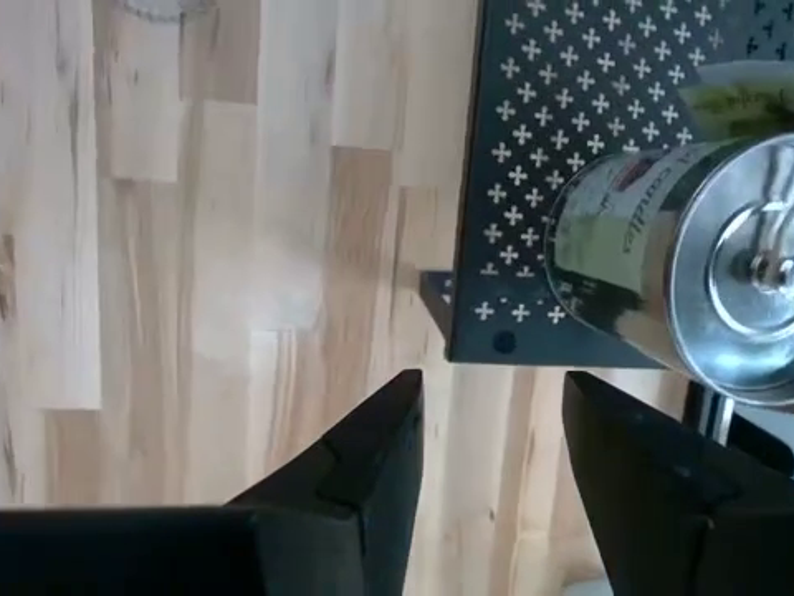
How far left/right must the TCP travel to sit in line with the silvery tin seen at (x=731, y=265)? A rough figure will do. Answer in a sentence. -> To line the gripper up with the silvery tin seen at (x=731, y=265), it needs to move 0.07 metres to the right.
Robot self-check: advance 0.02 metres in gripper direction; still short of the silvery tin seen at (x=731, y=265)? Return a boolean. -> True
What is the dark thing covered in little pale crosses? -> It looks like a black metal shelf or stand with a pattern of cross-shaped holes.
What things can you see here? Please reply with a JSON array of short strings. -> ["wooden surface", "black shelf or stand with cross-shaped pattern", "metal container with a lid and label", "green and white item, partly visible", "black gripper fingers"]
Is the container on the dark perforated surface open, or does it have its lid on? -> It has its lid on.
